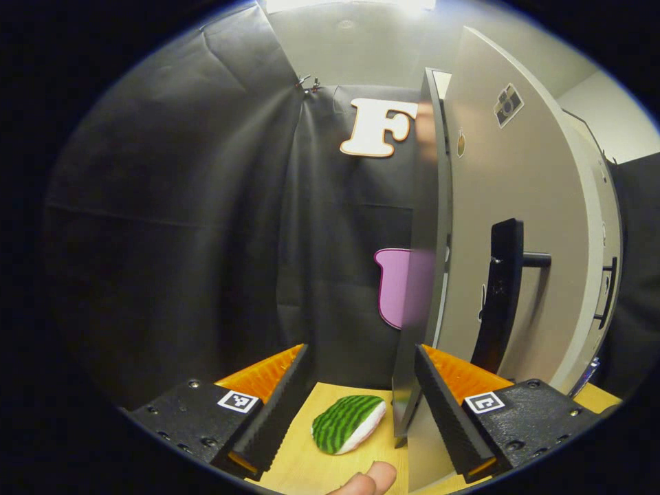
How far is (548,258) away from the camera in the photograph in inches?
3.30

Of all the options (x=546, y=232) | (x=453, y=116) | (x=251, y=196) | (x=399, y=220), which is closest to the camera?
(x=546, y=232)

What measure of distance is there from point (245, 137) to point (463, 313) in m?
0.562

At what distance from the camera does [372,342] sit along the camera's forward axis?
64.9cm

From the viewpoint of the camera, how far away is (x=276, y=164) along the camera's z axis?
59.1 cm

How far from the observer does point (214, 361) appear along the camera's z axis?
0.328 meters

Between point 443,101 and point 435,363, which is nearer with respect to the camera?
point 435,363

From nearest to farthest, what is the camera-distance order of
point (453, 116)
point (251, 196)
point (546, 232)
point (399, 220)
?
1. point (546, 232)
2. point (453, 116)
3. point (251, 196)
4. point (399, 220)

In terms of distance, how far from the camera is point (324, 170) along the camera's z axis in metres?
0.681

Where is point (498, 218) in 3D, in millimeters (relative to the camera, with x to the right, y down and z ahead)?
(155, -32, 159)

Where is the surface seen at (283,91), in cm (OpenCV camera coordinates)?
(-18.0, -57.8, 53.6)

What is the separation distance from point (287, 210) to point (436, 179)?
18.16 inches

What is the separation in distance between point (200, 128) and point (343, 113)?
0.571 m

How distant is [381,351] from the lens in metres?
0.643

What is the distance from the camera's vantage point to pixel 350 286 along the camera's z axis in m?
0.664

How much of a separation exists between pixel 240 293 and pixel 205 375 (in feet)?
0.734

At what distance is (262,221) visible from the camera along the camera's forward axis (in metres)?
0.550

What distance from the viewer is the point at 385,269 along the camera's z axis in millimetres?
628

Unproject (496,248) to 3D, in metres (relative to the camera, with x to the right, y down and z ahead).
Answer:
(0.097, 0.000, 0.102)

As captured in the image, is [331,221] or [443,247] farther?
[331,221]

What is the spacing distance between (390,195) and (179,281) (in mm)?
597

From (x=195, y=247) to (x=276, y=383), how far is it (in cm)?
32.5

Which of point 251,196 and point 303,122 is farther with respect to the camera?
point 303,122
